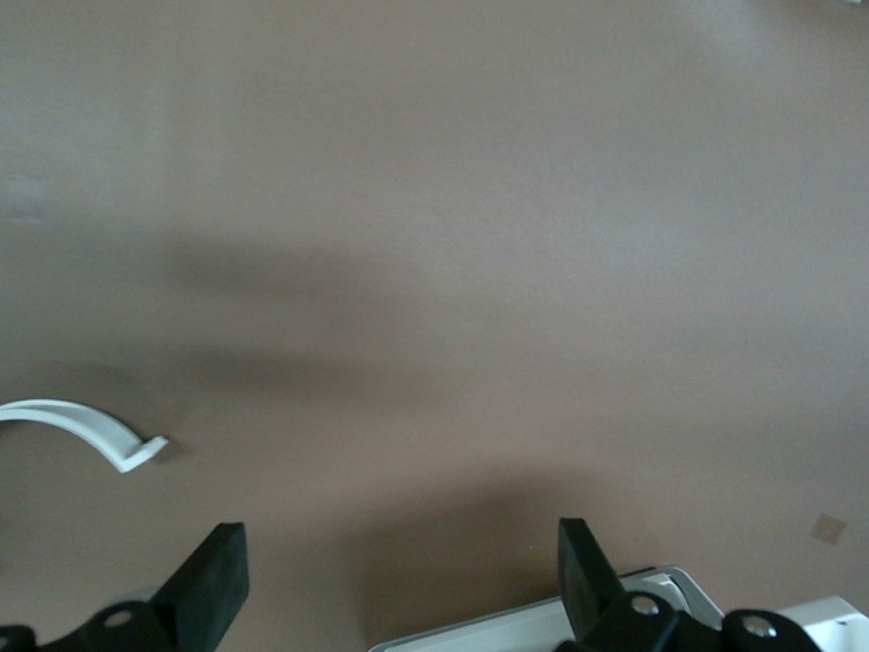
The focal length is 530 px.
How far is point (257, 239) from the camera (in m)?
0.379
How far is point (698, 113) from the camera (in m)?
0.391
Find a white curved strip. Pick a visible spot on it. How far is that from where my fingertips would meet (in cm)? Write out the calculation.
Where the fingertips would meet: pixel (405, 530), depth ≈ 16.4 cm
White curved strip: pixel (118, 444), depth ≈ 38.1 cm
Ahead = object depth - fingertip depth = 38.1 - 16.4 = 21.7 cm
Right of the fingertips ≈ -22.3 cm
Down from the fingertips ≈ 2.0 cm
Total distance = √(ahead² + right² + down²) = √(21.7² + (-22.3)² + 2.0²) = 31.2 cm
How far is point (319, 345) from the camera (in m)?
0.396
